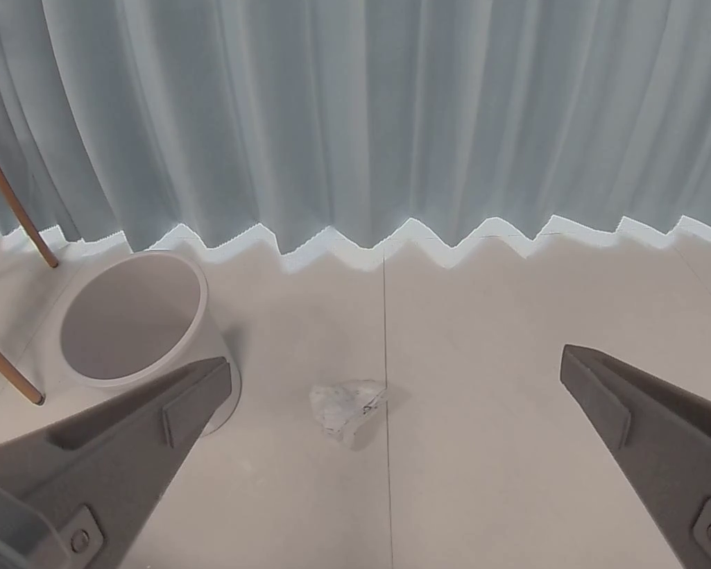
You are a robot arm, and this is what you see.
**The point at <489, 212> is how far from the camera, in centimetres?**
76.2 cm

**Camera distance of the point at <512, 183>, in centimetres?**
69.3 cm

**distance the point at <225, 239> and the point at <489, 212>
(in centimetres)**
62.8 cm

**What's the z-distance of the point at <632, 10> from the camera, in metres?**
0.370 m

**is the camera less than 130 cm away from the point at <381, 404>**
yes

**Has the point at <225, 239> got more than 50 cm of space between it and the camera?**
yes

